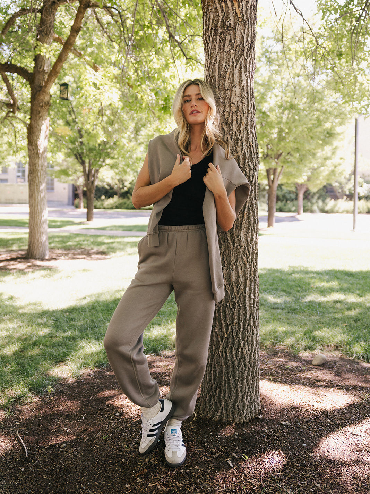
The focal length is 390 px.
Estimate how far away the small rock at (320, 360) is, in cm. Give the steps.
Edge pixels: (312, 359), (327, 359)
Real size ≈ 14.6 cm
Apparent size = 327 - 312 = 15 px
Distance from the camera = focal length × real size / apparent size = 390 × 14.6 / 15 = 379.6 cm
